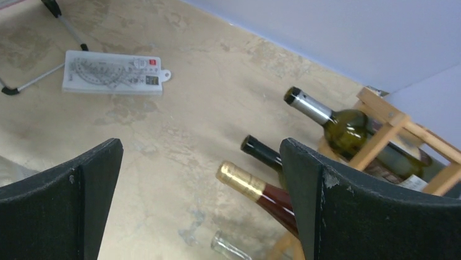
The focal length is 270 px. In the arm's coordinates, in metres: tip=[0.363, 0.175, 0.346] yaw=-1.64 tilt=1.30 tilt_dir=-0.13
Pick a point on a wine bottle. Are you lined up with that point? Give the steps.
Wine bottle: at (270, 197)
Going straight down, the gripper lands at: (156, 200)
Gap right in the image ~ 0.137 m
Gap up in the image ~ -0.007 m
Image right, in the arm's axes = (cos(yaw), sin(yaw)) = (cos(-1.64), sin(-1.64)) = (-0.069, -0.998)
Image up, in the arm's axes = (-sin(yaw), cos(yaw)) = (0.998, -0.069)
Move = gap right * image right + gap up * image up = 0.137 * (-0.069, -0.998) + (-0.007) * (0.998, -0.069) = (-0.016, -0.136) m
Target = tip + move = (0.363, 0.175) + (-0.016, -0.136) = (0.347, 0.039) m
Length of the move = sqrt((-0.016)**2 + (-0.136)**2) = 0.137 m
Lined up (within 0.02 m)? 0.137 >= 0.02, so no
